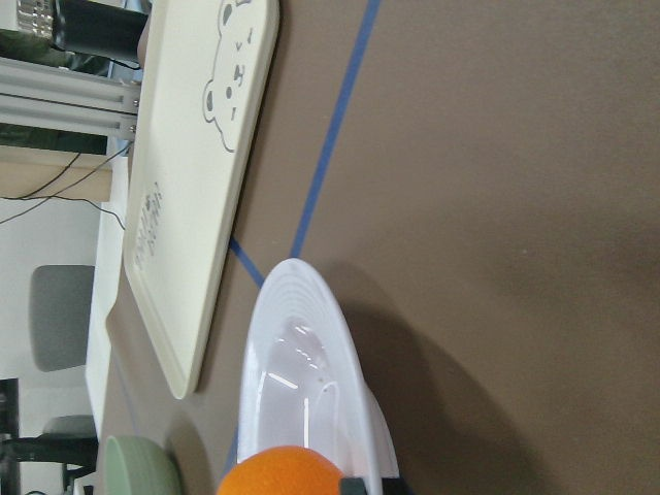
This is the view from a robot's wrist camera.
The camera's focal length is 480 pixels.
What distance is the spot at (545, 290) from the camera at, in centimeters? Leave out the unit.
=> 16.6
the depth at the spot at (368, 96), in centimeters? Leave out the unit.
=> 24.1
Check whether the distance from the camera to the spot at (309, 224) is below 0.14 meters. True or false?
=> False
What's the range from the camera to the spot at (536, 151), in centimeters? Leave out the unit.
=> 16.8
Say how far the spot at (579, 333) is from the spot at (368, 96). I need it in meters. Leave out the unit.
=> 0.149
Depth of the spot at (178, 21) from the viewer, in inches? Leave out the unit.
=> 18.5
